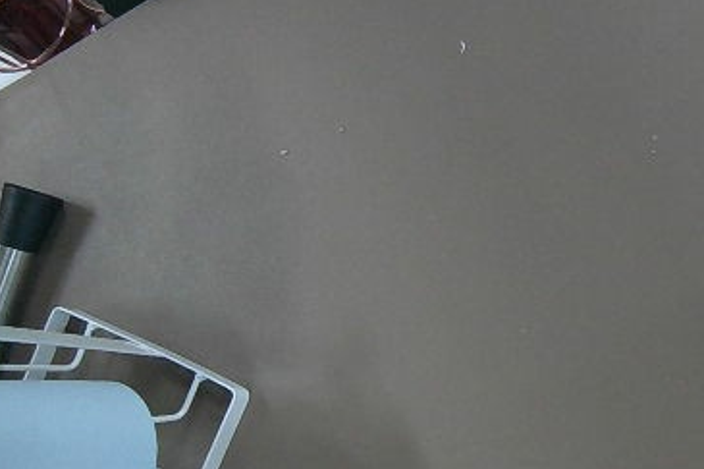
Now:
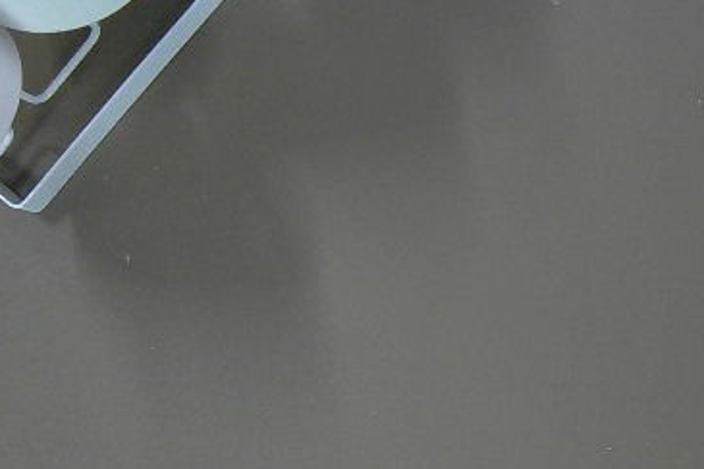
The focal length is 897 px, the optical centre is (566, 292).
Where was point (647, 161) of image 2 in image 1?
out of view
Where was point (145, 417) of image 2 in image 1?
out of view
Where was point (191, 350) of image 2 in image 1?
out of view
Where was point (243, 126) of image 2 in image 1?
out of view
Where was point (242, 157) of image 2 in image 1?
out of view
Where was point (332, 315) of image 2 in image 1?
out of view
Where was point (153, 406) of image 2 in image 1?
out of view
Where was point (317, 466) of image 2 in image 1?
out of view
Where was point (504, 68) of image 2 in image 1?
out of view
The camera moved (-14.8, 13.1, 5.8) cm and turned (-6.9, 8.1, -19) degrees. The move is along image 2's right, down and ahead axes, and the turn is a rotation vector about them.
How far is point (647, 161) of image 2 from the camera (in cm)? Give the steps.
Same point in image 1: out of view, so can't triangulate
Depth ≈ 39.8 cm
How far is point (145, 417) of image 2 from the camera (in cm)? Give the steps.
Same point in image 1: out of view, so can't triangulate
Depth ≈ 39.8 cm
